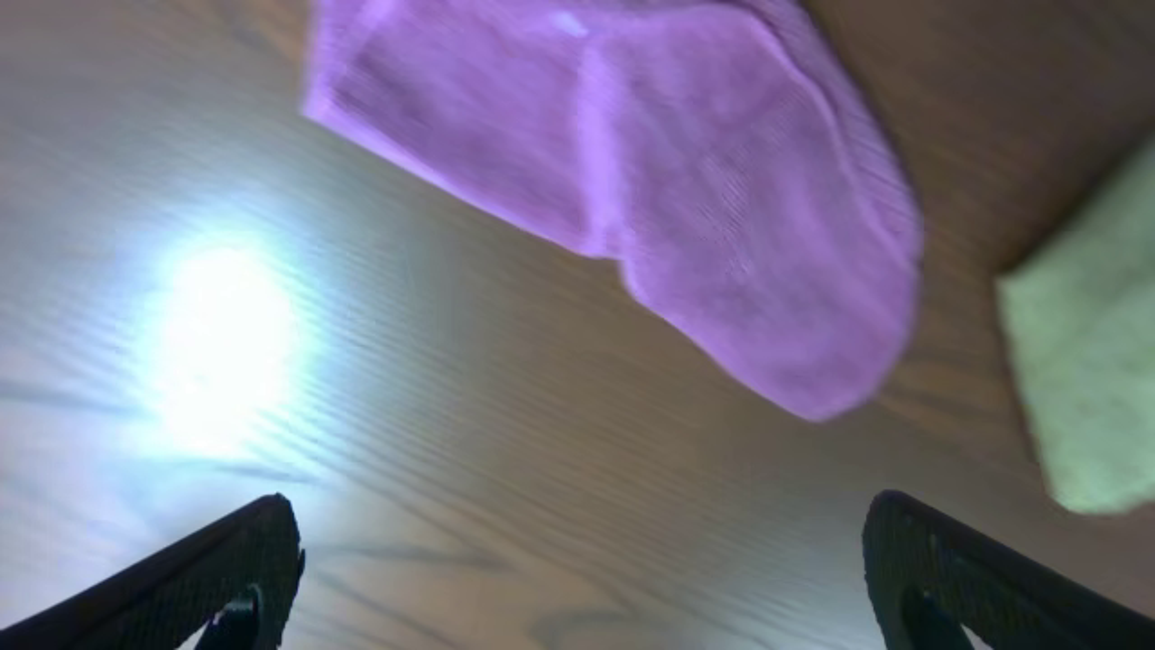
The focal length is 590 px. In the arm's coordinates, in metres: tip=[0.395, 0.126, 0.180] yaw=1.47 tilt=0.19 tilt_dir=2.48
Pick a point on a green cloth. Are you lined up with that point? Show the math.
Green cloth: pixel (1076, 297)
Spot straight below the gripper: (534, 288)
Gap right in the picture ~ 0.250 m
Gap up in the picture ~ -0.001 m
Picture right, in the arm's axes = (cos(yaw), sin(yaw)) = (cos(1.47), sin(1.47)) = (0.101, 0.995)
Picture up, in the arm's axes = (-sin(yaw), cos(yaw)) = (-0.995, 0.101)
Move = gap right * picture right + gap up * picture up = 0.250 * (0.101, 0.995) + (-0.001) * (-0.995, 0.101) = (0.026, 0.249) m
New position = tip + move = (0.395, 0.126) + (0.026, 0.249) = (0.421, 0.375) m
Length of the move = sqrt(0.026**2 + 0.249**2) = 0.250 m
Lined up (within 0.02 m)? 0.250 >= 0.02, so no
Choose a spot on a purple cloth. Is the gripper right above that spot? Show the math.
Purple cloth: pixel (646, 125)
Spot straight below the gripper: (534, 288)
Gap right in the picture ~ 0.050 m
Gap up in the picture ~ 0.074 m
Picture right, in the arm's axes = (cos(yaw), sin(yaw)) = (cos(1.47), sin(1.47)) = (0.101, 0.995)
Picture up, in the arm's axes = (-sin(yaw), cos(yaw)) = (-0.995, 0.101)
Move = gap right * picture right + gap up * picture up = 0.050 * (0.101, 0.995) + 0.074 * (-0.995, 0.101) = (-0.069, 0.057) m
New position = tip + move = (0.395, 0.126) + (-0.069, 0.057) = (0.326, 0.183) m
Length of the move = sqrt((-0.069)**2 + 0.057**2) = 0.089 m
Lined up (within 0.02 m)? 0.089 >= 0.02, so no
